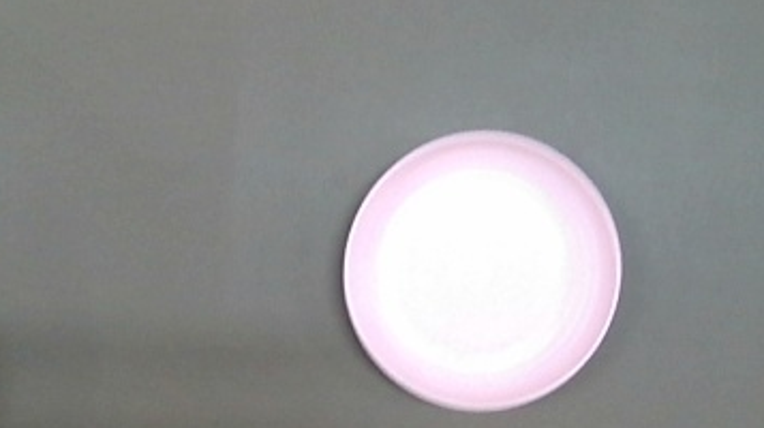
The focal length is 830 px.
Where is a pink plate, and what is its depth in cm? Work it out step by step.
Location: (482, 272)
Edges: (482, 131), (482, 411)
Size in the image = 411 - 131 = 280 px
Physical size: about 20.3 cm
Depth = focal length * physical size / size in the image = 830 * 20.3 / 280 = 60.2 cm
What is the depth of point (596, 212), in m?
0.590
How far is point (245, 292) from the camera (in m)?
0.621
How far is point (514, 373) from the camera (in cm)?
60.7
